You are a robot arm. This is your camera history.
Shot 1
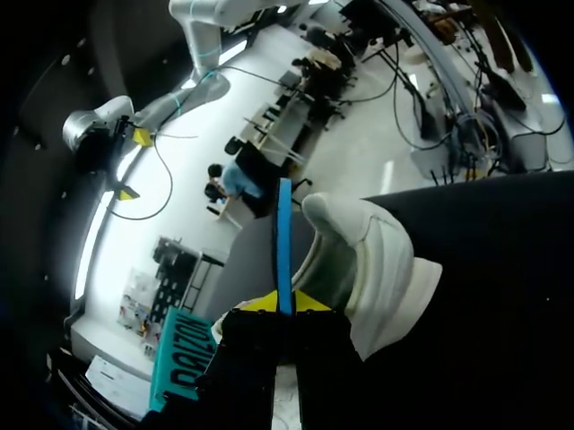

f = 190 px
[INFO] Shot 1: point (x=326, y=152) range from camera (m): 2.44
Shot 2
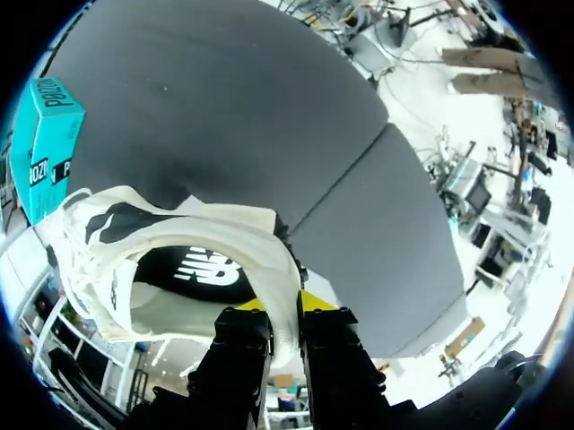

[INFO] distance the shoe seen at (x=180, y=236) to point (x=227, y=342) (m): 0.06
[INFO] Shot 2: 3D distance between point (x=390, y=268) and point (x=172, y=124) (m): 0.63
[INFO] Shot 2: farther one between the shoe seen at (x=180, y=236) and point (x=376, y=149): point (x=376, y=149)
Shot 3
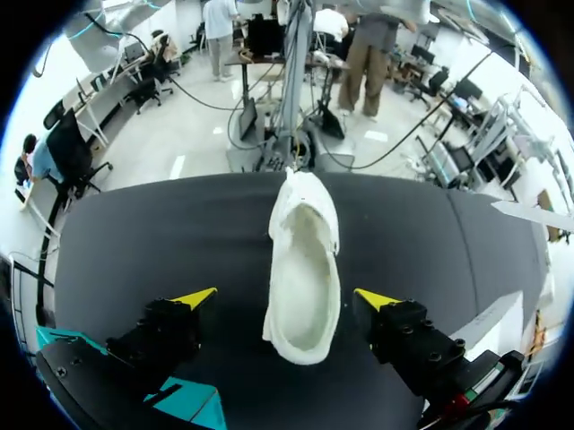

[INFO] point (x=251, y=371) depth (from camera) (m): 0.21
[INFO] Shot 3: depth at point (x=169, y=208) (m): 0.33
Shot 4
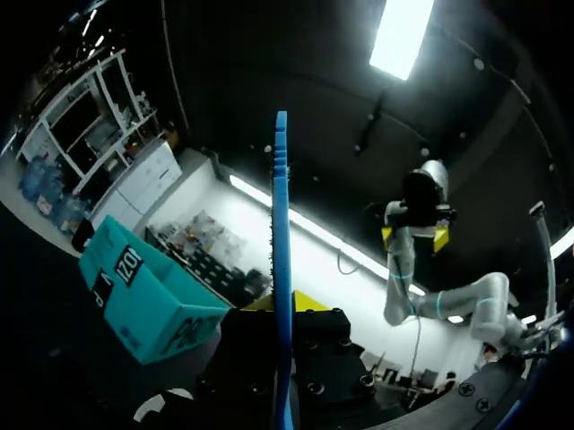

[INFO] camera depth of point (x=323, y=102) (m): 2.08
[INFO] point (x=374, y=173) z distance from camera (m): 2.53
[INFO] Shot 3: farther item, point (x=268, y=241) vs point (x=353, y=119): point (x=353, y=119)
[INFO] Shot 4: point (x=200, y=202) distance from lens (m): 3.66
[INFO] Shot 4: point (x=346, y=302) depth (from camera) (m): 2.97
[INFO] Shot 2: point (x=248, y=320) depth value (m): 0.08
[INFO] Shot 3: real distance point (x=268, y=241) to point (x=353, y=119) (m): 2.05
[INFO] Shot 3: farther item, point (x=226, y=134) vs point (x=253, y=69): point (x=253, y=69)
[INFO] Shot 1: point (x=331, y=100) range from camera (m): 2.44
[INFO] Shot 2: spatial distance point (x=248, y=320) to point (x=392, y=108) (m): 1.42
